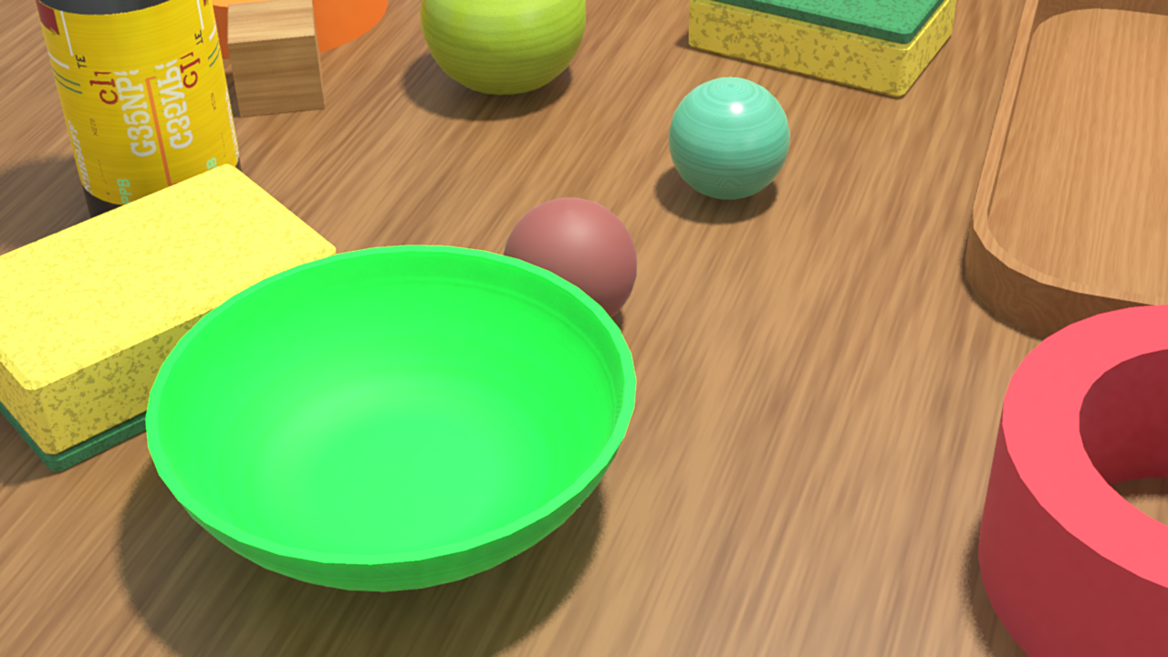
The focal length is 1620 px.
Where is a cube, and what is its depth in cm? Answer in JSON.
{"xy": [275, 57], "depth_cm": 61.8}
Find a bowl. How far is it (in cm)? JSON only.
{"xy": [392, 415], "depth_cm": 48.5}
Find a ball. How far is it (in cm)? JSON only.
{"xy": [578, 248], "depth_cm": 49.3}
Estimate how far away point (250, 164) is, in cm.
60.5
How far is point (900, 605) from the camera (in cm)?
42.7
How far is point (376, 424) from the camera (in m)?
0.48
